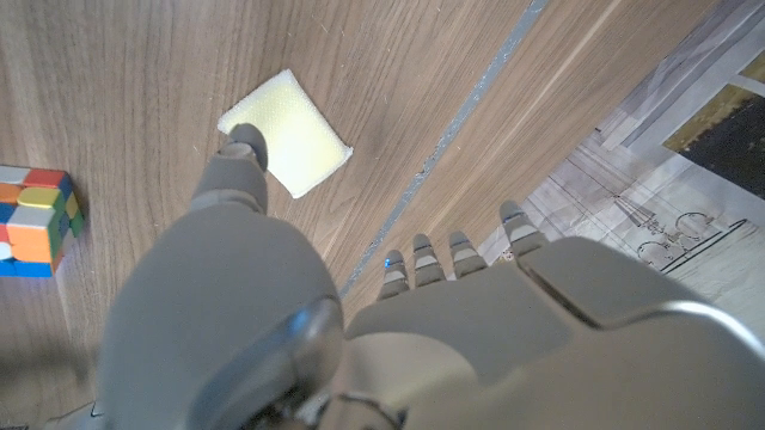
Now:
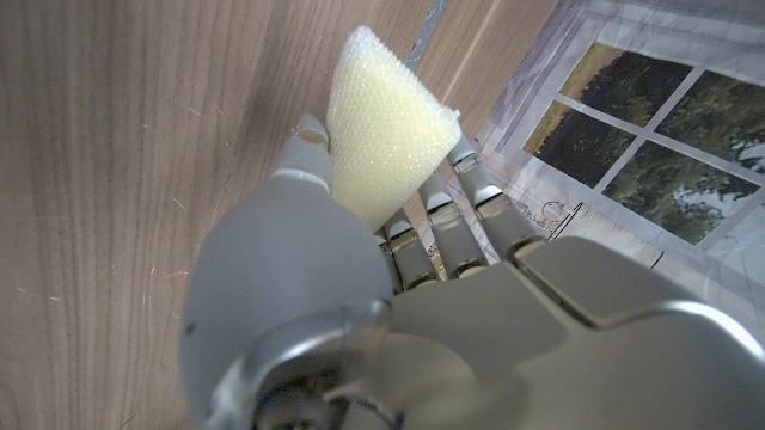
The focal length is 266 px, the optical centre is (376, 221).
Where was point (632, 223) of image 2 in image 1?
out of view
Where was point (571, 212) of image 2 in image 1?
[725, 229]
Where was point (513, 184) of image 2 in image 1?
[639, 185]
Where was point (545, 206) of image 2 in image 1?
[683, 216]
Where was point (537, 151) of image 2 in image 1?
[685, 147]
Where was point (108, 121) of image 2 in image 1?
[266, 28]
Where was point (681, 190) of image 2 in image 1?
out of view
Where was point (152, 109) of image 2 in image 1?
[294, 23]
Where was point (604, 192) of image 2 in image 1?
out of view
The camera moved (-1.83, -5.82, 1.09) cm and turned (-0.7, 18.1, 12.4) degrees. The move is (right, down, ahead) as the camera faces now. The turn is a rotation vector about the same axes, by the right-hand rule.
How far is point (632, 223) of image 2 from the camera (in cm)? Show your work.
Match in image 1: out of view, so can't triangulate
Estimated depth ≈ 36.6 cm
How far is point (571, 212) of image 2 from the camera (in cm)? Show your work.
Match in image 1: (725, 229)
Lens distortion: small
Without the rotation = (725, 229) rotated by (0.7, -18.1, -12.4) degrees = (555, 176)
Disparity in y = 176 − 212 = -36 px
Pixels from centre = 176 − 221 = -45 px
Depth = (focal length × move down − pixels from centre × move ahead) ÷ disparity = (266 × (-5.82) − (-45) × 1.09) ÷ (-36) = (-1548.12 − (-49.05)) ÷ (-36) = -1499.07 ÷ (-36) = 41.6 cm
